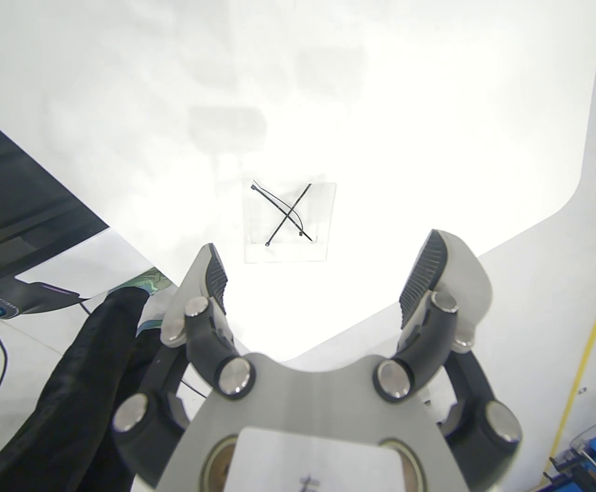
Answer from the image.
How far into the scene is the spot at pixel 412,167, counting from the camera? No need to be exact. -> About 26 centimeters.
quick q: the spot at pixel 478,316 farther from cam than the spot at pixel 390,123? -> No.
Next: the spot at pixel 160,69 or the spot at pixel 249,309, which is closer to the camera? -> The spot at pixel 160,69.
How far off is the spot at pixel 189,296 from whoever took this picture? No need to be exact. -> About 9 centimeters.
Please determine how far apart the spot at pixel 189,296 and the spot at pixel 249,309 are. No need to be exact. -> About 24 centimeters.
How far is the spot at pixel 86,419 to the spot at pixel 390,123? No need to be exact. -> About 91 centimeters.
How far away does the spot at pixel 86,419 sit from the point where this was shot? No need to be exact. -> About 50 centimeters.
